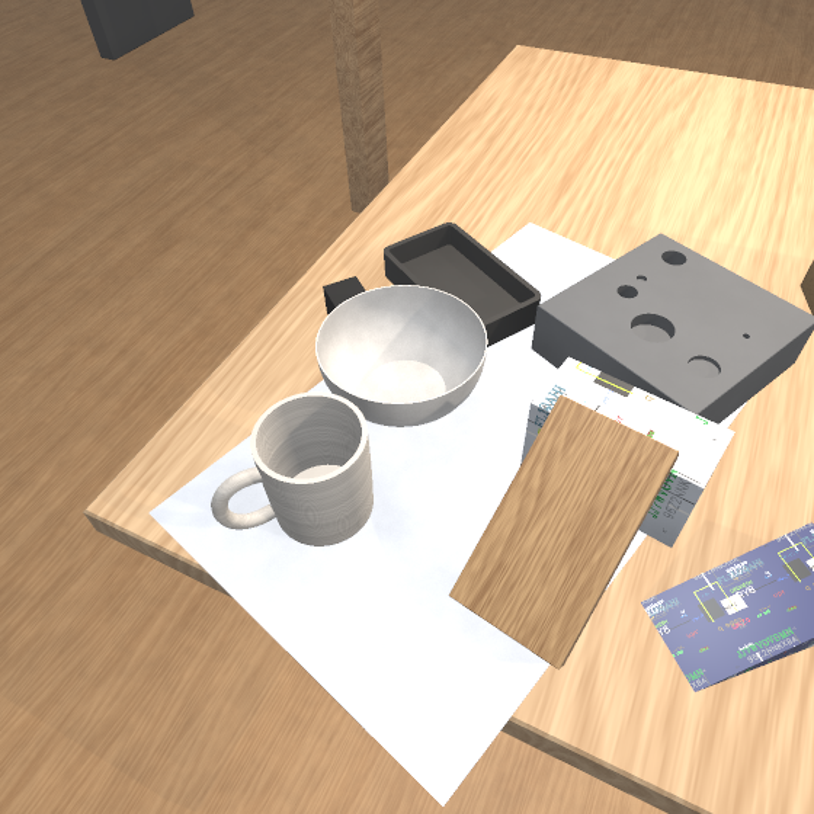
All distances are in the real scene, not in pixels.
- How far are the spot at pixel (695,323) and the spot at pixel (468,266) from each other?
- 210 mm
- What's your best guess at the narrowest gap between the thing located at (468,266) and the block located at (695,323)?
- 20 mm
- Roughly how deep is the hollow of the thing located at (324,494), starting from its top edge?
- 72 mm
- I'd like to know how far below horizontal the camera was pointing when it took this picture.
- 49°
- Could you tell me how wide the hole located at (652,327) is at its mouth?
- 32 mm
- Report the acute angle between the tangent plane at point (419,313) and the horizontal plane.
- 70°
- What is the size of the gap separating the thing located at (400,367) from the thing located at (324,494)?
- 15 mm
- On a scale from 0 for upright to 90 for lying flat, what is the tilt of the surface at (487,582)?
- 58°
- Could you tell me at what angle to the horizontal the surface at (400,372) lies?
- 0°
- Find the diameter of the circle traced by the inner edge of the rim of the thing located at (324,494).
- 64 mm
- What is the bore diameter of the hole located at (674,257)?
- 20 mm
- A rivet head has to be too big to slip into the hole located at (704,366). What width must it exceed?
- 22 mm
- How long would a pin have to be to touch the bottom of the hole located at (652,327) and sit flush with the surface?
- 11 mm
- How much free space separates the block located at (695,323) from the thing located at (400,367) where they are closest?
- 55 mm
